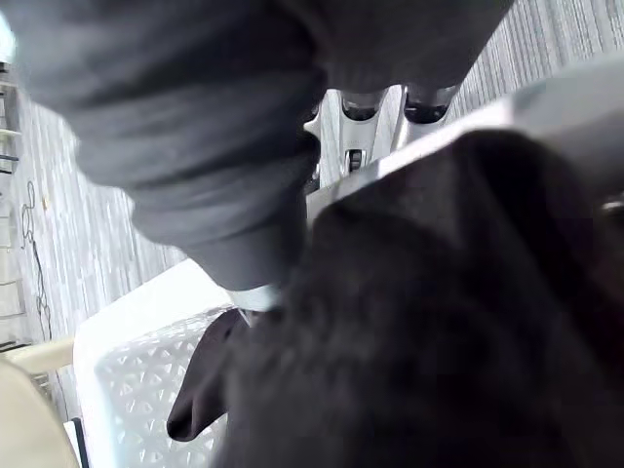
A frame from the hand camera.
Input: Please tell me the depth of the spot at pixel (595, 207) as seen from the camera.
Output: 8 centimetres.
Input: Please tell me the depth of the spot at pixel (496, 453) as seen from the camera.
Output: 5 centimetres.
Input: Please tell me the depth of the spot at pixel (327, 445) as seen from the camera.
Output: 5 centimetres.
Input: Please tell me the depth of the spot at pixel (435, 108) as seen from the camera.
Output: 12 centimetres.
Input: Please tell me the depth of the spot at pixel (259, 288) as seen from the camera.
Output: 7 centimetres.
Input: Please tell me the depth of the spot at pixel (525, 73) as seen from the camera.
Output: 42 centimetres.
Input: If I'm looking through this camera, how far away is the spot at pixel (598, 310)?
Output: 6 centimetres.
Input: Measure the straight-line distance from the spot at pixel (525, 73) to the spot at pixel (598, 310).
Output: 51 centimetres.
